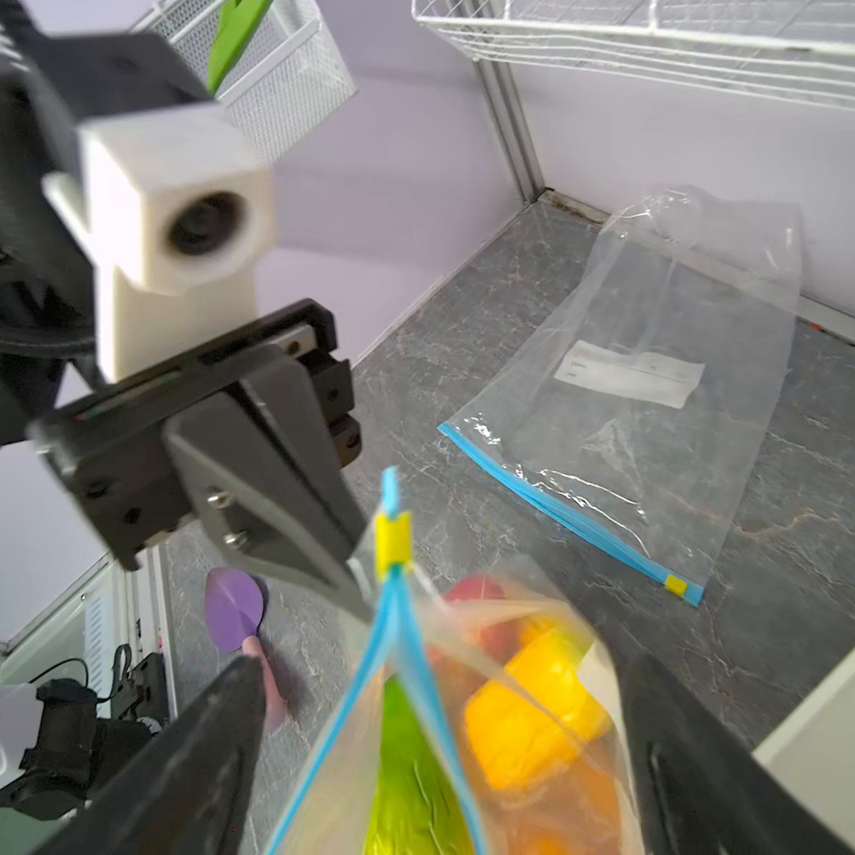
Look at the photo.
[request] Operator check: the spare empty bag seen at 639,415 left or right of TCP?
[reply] right
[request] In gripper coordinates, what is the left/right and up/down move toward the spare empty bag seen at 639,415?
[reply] 18.4 cm to the right, 10.8 cm down
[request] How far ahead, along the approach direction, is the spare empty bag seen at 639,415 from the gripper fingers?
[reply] approx. 33.6 cm
